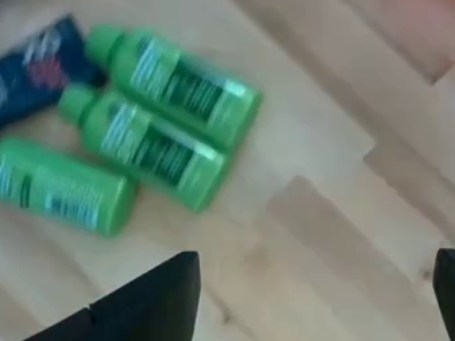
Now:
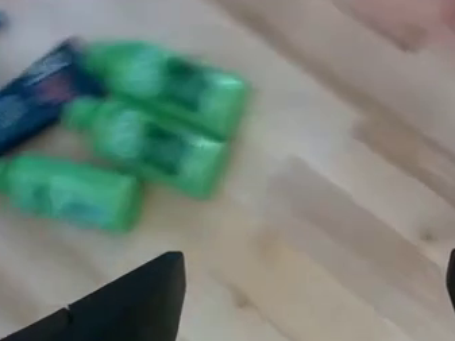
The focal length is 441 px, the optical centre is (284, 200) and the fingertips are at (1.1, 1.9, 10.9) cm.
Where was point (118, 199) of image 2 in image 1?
[108, 201]
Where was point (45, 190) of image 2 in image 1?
[30, 182]
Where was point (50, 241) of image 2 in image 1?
[33, 239]
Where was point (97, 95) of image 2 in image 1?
[94, 84]
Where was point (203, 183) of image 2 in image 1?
[202, 195]
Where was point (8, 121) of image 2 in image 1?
out of view
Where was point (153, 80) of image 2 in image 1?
[158, 78]
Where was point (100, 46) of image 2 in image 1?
[103, 31]
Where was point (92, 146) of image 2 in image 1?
[84, 140]
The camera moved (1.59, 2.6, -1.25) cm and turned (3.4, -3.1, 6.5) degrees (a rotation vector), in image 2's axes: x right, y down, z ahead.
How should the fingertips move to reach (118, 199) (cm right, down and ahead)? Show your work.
In image 1: (108, 201)
Lens distortion: small
Corrected for the turn = (108, 201) rotated by (-3.4, 3.1, -6.5) degrees = (137, 245)
Disparity in y = 245 - 199 = 46 px
Pixels from centre = 245 - 200 = 45 px
Depth = (focal length * move down - pixels from centre * move ahead) / disparity = (441 * 2.6 - 45 * (-1.25)) / 46 = (1146.6 - (-56.25)) / 46 = 1202.85 / 46 = 26.1 cm
Right of the camera = (x - centre x) * depth / focal length = (118 - 284) * 26.1 / 441 = -9.8 cm
Down from the camera = (y - centre y) * depth / focal length = (199 - 200) * 26.1 / 441 = -0.1 cm
Offset = (right, down, depth) - fingertips = (-9.8, -0.1, 26.1) - (1.1, 1.9, 10.9) = (-10.9, -2.0, 15.2) cm
Is that point where the fingertips would close? no
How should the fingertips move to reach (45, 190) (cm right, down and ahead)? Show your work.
In image 1: (30, 182)
Lens distortion: small
Corrected for the turn = (30, 182) rotated by (-3.4, 3.1, -6.5) degrees = (62, 235)
Disparity in y = 235 - 190 = 45 px
Pixels from centre = 235 - 200 = 35 px
Depth = (focal length * move down - pixels from centre * move ahead) / disparity = (441 * 2.6 - 35 * (-1.25)) / 45 = (1146.6 - (-43.75)) / 45 = 1190.35 / 45 = 26.5 cm
Right of the camera ~ -14.6 cm
Down from the camera ~ -0.6 cm
Offset = (right, down, depth) - fingertips = (-14.6, -0.6, 26.5) - (1.1, 1.9, 10.9) = (-15.7, -2.5, 15.6) cm
Is that point where the fingertips would close? no
